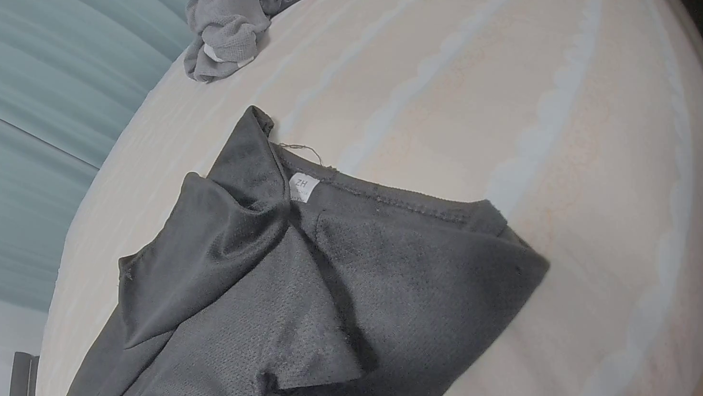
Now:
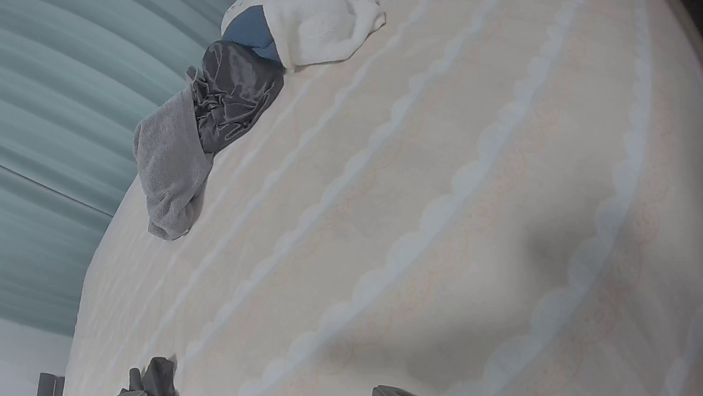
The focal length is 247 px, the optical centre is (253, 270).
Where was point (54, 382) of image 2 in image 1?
[30, 363]
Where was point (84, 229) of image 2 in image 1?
[69, 184]
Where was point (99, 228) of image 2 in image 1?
[84, 183]
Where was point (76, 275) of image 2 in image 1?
[56, 239]
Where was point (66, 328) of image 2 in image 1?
[44, 300]
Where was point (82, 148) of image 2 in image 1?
[74, 93]
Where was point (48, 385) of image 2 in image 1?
[23, 366]
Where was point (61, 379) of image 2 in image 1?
[36, 356]
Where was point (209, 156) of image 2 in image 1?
[267, 16]
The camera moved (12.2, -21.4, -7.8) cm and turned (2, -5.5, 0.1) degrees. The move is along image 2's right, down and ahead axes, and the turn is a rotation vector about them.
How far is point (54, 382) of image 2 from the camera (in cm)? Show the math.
Same point in image 1: (30, 363)
Lens distortion: too large to triangulate
Depth by eye ≈ 186.1 cm
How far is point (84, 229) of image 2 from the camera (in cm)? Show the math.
Same point in image 1: (69, 184)
Lens distortion: too large to triangulate
Depth by eye ≈ 151.9 cm
